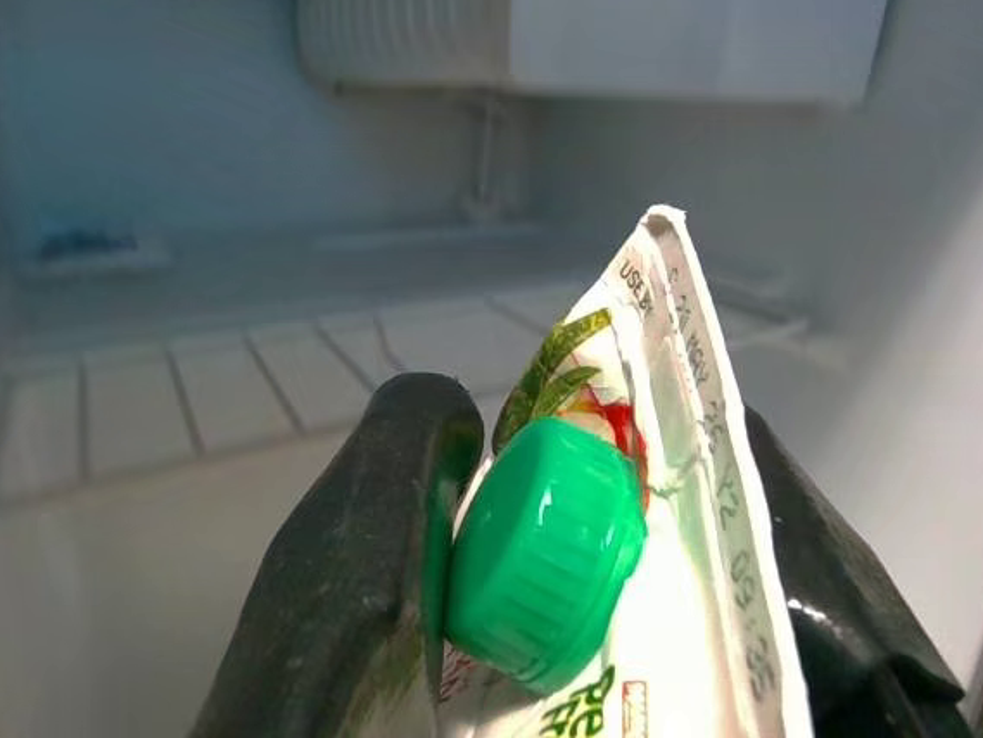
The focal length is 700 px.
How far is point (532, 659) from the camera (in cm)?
7.1
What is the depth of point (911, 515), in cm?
31.6
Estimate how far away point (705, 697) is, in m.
0.062
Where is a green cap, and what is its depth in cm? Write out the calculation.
Position in the image: (550, 540)
Edges: (496, 666), (595, 438)
Size in the image = sqrt((595 - 496)^2 + (666 - 438)^2) = 249 px
Physical size ≈ 2.6 cm
Depth = focal length * physical size / size in the image = 700 * 2.6 / 249 = 7.3 cm
